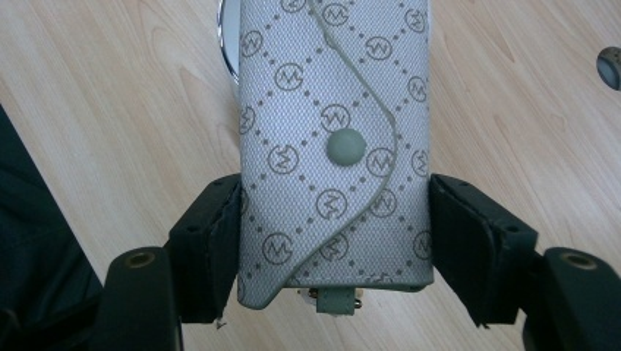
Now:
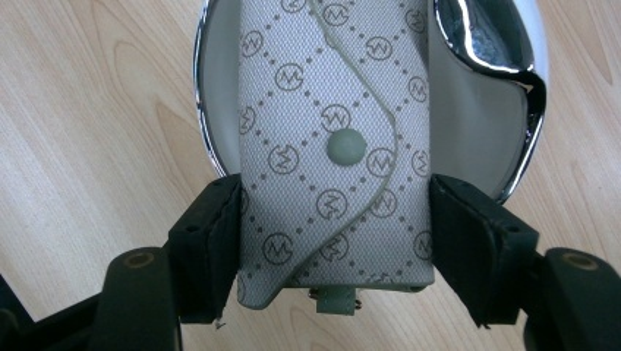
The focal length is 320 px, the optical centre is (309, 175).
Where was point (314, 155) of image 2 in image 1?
moved
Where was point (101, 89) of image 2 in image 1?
[141, 58]
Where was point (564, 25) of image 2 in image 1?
[474, 23]
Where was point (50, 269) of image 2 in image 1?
[89, 190]
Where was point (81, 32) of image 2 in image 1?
[129, 21]
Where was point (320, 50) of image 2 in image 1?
moved
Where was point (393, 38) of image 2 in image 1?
moved
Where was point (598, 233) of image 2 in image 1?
[523, 170]
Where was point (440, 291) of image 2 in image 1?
hidden
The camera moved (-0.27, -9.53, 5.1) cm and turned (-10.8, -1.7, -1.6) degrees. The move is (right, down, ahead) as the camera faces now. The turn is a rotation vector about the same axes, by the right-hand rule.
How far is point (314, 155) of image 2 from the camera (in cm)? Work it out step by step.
Same point in image 1: it moved, so can't triangulate
Estimated depth ≈ 7.7 cm
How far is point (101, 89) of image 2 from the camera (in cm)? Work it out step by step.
Same point in image 1: (141, 58)
Lens distortion: small
Without the rotation = (141, 58) rotated by (10.8, 1.7, 1.6) degrees = (142, -19)
Parallax in y = -19 - 89 = -108 px
Pixels from centre = -19 - 175 = -194 px
Depth = (focal length · move down - pixels from centre · move ahead) / parallax = (320 · (-9.53) - (-194) · 5.1) / (-108) = (-3049.6 - (-989.4)) / (-108) = -2060.2 / (-108) = 19.1 cm
